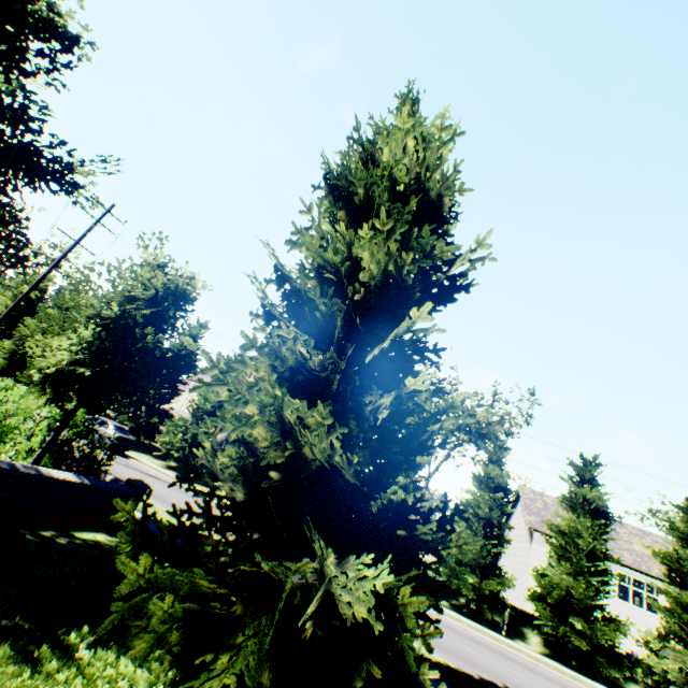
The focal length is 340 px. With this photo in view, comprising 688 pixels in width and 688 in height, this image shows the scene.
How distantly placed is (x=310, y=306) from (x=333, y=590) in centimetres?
368

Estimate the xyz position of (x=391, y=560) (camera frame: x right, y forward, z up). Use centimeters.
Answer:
(65, 464, -292)

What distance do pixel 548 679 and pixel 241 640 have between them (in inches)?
632

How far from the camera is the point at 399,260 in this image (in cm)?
493

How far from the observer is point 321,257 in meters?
5.32

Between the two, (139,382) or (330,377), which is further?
(139,382)

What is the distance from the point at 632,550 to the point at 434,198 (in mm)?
38140

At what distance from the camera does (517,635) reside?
20.5 metres

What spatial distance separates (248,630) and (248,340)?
3599 mm

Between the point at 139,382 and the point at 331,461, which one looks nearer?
the point at 331,461

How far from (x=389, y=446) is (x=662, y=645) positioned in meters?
25.9

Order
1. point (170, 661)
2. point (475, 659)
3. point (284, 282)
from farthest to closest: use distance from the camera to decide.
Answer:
point (475, 659) → point (284, 282) → point (170, 661)

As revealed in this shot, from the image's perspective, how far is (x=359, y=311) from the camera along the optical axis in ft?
19.7

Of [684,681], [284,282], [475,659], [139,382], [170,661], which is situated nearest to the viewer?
[170,661]

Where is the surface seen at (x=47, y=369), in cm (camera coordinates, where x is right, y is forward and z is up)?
(-647, 752, -55)

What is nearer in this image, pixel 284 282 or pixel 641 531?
pixel 284 282

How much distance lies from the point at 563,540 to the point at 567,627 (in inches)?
169

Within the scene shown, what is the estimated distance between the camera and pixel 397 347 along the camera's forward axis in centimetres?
524

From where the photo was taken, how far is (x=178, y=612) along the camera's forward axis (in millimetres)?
3486

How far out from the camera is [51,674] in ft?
10.2

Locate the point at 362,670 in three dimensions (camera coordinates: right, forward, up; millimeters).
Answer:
(192, 3518, -3336)

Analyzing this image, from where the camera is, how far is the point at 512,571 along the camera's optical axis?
3200cm

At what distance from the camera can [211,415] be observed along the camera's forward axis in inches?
1094
